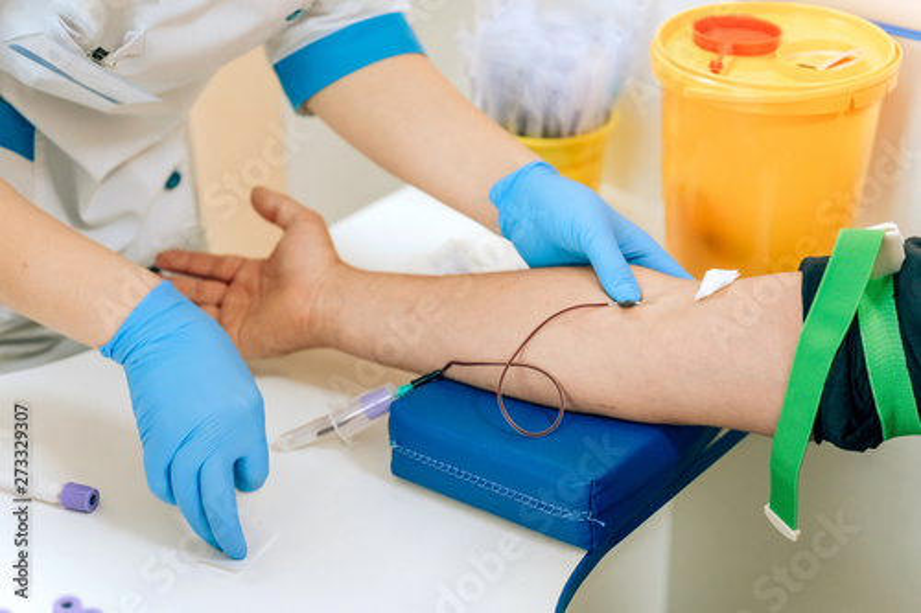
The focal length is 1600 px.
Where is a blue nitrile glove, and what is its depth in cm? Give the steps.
Position in the image: (192, 411)
Edges: (155, 289), (236, 555)
Size in the image = sqrt((236 - 155)^2 + (555 - 289)^2) = 278 px
True size ≈ 17.9 cm
Depth = focal length * true size / size in the image = 1600 * 17.9 / 278 = 103.0 cm
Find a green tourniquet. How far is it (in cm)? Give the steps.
Position in the image: (818, 363)
Edges: (774, 510), (859, 231)
Size in the image = sqrt((859 - 774)^2 + (510 - 231)^2) = 292 px
True size ≈ 18.9 cm
Depth = focal length * true size / size in the image = 1600 * 18.9 / 292 = 103.6 cm
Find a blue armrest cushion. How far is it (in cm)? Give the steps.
Position in the image: (536, 468)
Edges: (393, 439), (669, 479)
Size in the image = sqrt((669 - 393)^2 + (479 - 439)^2) = 279 px
True size ≈ 18.4 cm
Depth = focal length * true size / size in the image = 1600 * 18.4 / 279 = 105.5 cm
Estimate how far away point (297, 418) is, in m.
1.173
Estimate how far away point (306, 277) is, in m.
1.267
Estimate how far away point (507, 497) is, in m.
1.044
